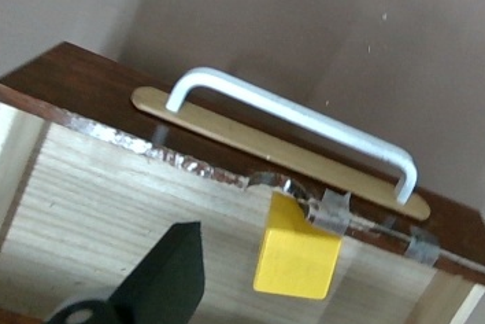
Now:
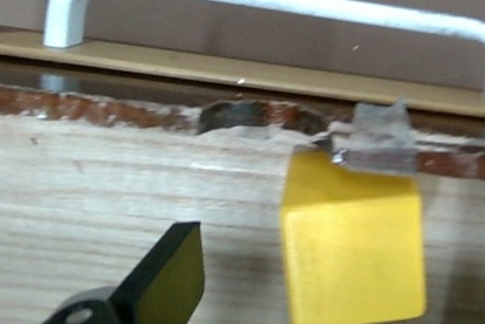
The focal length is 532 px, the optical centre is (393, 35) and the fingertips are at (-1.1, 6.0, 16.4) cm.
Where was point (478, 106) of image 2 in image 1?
[389, 200]
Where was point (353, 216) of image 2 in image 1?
[304, 241]
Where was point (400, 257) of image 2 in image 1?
[323, 267]
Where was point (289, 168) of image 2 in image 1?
[275, 198]
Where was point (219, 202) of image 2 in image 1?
[223, 200]
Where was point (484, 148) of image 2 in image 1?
[381, 232]
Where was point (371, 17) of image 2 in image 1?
[349, 139]
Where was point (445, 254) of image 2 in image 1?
[345, 263]
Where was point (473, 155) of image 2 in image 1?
[375, 235]
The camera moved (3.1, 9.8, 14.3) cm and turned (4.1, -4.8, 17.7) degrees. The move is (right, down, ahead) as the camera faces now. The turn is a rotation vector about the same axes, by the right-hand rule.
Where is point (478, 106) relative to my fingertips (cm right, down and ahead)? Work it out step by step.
In image 1: (389, 200)
Lens distortion: small
With the camera's turn undone = (389, 200) rotated by (-4.1, 4.8, -17.7) degrees = (491, 230)
Parallax in y = 230 - 106 = 124 px
Pixels from centre = 230 - 35 = 195 px
Depth = (focal length * move down - pixels from centre * move ahead) / parallax = (532 * 9.8 - 195 * 14.3) / 124 = (5213.6 - 2788.5) / 124 = 2425.1 / 124 = 19.6 cm
Right of the camera = (x - centre x) * depth / focal length = (478 - 393) * 19.6 / 532 = 3.1 cm
Down from the camera = (y - centre y) * depth / focal length = (106 - 35) * 19.6 / 532 = 2.6 cm
From the fingertips = (right, down, depth) - fingertips = (3.1, 2.6, 19.6) - (-1.1, 6.0, 16.4) = (4.2, -3.4, 3.2) cm
If I closed now, would that point be between the fingertips? no
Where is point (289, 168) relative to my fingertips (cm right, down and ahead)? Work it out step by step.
In image 1: (275, 198)
Lens distortion: small
With the camera's turn undone = (275, 198) rotated by (-4.1, 4.8, -17.7) degrees = (379, 260)
Parallax in y = 260 - 168 = 92 px
Pixels from centre = 260 - 35 = 225 px
Depth = (focal length * move down - pixels from centre * move ahead) / parallax = (532 * 9.8 - 225 * 14.3) / 92 = (5213.6 - 3217.5) / 92 = 1996.1 / 92 = 21.7 cm
Right of the camera = (x - centre x) * depth / focal length = (289 - 393) * 21.7 / 532 = -4.2 cm
Down from the camera = (y - centre y) * depth / focal length = (168 - 35) * 21.7 / 532 = 5.4 cm
From the fingertips = (right, down, depth) - fingertips = (-4.2, 5.4, 21.7) - (-1.1, 6.0, 16.4) = (-3.1, -0.6, 5.3) cm
If I closed now, would that point be between the fingertips? no
